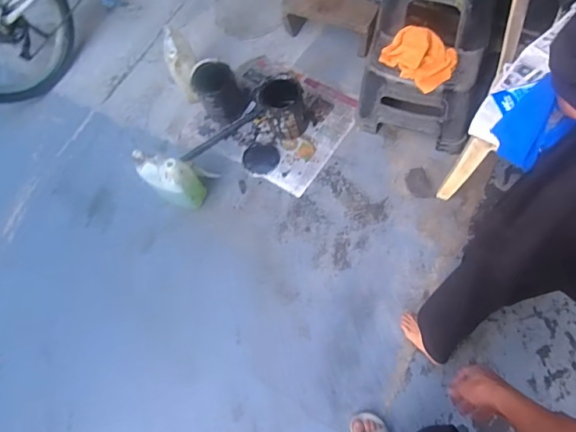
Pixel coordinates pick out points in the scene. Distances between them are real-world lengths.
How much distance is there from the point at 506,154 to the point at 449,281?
1.701 ft

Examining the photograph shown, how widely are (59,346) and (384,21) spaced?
1683mm

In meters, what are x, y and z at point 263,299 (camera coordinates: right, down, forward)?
(-0.087, 0.305, 1.620)

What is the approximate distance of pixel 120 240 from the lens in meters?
1.816

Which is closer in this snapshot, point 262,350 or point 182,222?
point 262,350

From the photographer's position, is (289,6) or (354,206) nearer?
(354,206)

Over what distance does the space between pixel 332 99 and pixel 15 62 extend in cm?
151.9

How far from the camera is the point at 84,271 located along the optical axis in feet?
5.862

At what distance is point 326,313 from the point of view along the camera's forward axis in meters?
1.549

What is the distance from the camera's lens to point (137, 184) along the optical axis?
1919 mm

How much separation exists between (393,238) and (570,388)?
0.761m

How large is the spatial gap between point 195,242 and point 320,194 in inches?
20.93

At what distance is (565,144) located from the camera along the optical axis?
0.675 metres

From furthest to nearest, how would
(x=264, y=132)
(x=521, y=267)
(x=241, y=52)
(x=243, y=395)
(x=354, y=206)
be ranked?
1. (x=241, y=52)
2. (x=264, y=132)
3. (x=354, y=206)
4. (x=243, y=395)
5. (x=521, y=267)

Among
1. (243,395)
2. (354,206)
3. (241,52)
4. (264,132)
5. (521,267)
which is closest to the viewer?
(521,267)

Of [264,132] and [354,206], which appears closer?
[354,206]

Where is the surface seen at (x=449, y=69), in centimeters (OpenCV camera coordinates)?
(56.4, -51.1, 150.0)

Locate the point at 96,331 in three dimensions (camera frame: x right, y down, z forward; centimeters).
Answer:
(-70.7, 42.9, 169.7)

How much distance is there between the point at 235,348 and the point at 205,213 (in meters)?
0.550

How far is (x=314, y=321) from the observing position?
5.063ft

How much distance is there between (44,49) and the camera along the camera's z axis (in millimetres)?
2285

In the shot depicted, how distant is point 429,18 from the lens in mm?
1834

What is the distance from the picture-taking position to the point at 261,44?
2178 mm
